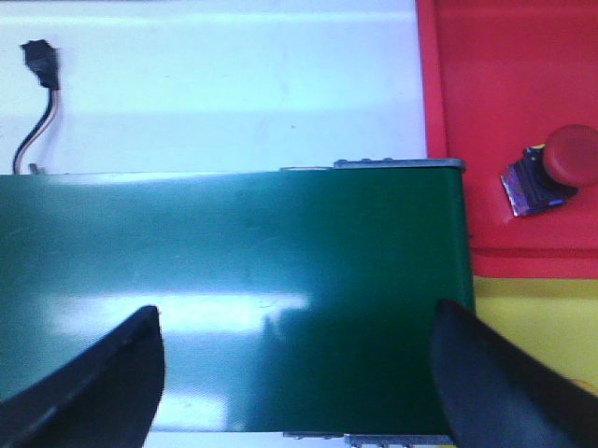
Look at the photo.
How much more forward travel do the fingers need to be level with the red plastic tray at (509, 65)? The gripper's remaining advance to be level with the red plastic tray at (509, 65) is 28.9 centimeters.
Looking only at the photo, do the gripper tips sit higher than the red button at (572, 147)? No.
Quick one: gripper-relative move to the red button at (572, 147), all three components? Relative to the gripper's fingertips, the red button at (572, 147) is positioned 15.6 centimeters right, 1.2 centimeters up and 16.9 centimeters forward.
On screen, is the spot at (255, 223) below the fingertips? No.
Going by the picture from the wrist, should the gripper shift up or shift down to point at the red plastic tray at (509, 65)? In the wrist camera frame, the gripper points at the red plastic tray at (509, 65) by going up.
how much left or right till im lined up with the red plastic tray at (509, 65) To line the gripper up with the red plastic tray at (509, 65), it needs to move 16.4 centimeters right.
